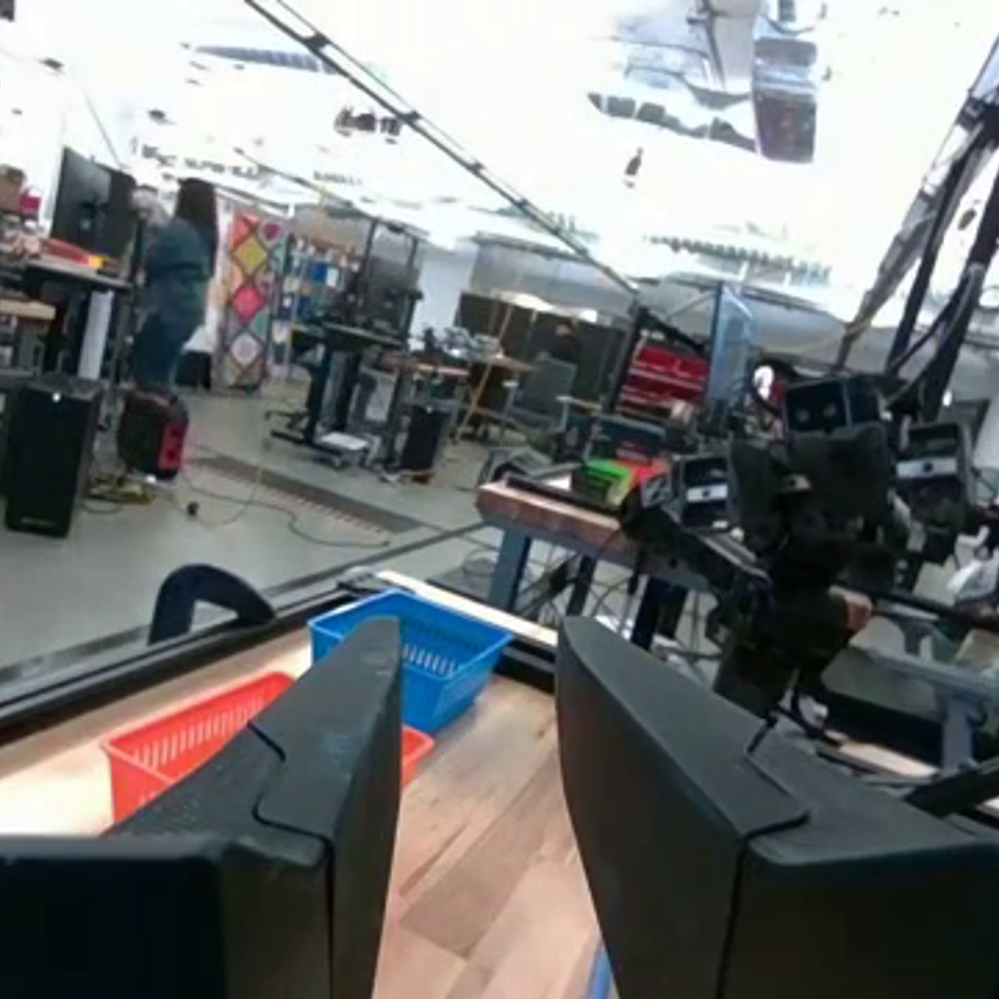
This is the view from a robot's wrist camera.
Give the straight-line distance between the orange basket near <156, 750> and the tool tip. Reply in plain English.
Right now, the orange basket near <156, 750> is 385 millimeters from the gripper tips.

